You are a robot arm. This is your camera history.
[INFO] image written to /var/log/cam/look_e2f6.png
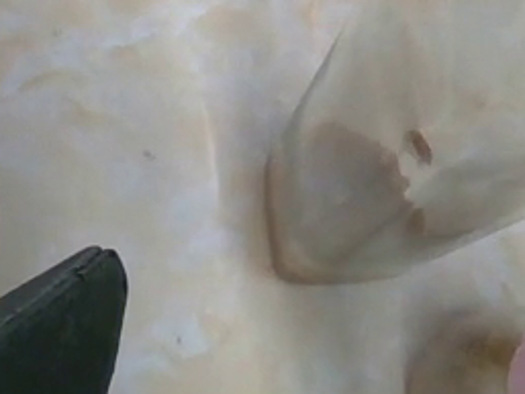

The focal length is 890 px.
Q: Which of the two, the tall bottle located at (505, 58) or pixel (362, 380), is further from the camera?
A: pixel (362, 380)
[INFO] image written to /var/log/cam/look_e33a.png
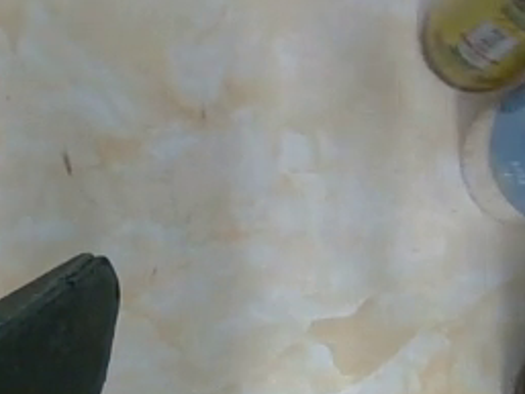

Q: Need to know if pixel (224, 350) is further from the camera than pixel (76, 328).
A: Yes
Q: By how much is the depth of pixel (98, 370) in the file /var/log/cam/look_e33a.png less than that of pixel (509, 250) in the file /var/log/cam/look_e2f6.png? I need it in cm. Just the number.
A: 19.9
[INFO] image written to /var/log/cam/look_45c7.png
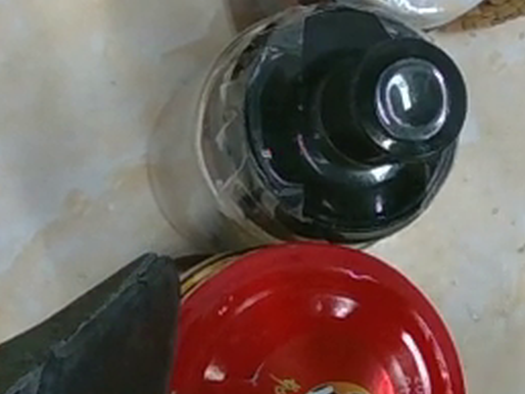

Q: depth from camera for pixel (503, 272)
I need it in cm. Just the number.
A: 33.0
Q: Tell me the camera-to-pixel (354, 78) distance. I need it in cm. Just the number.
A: 17.5
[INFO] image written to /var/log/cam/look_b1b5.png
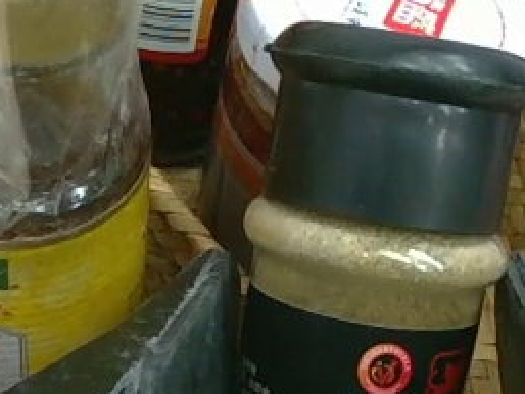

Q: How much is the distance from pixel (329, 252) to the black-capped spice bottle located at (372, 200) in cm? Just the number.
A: 0.9
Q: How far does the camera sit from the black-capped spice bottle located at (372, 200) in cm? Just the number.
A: 11.4
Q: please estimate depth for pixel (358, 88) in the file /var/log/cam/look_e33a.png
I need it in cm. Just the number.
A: 36.3
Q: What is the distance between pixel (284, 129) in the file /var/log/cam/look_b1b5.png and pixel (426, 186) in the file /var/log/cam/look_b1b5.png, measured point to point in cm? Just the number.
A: 2.1
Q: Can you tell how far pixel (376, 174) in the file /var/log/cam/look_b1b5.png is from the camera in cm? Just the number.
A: 11.4
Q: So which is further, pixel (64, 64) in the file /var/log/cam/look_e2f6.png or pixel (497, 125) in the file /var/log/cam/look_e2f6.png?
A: pixel (64, 64) in the file /var/log/cam/look_e2f6.png
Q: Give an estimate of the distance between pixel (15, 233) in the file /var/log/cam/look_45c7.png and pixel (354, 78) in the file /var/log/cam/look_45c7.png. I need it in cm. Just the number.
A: 15.3
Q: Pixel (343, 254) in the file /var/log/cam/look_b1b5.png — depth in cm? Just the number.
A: 11.4
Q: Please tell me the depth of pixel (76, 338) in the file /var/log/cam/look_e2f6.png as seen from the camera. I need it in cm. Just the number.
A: 13.1
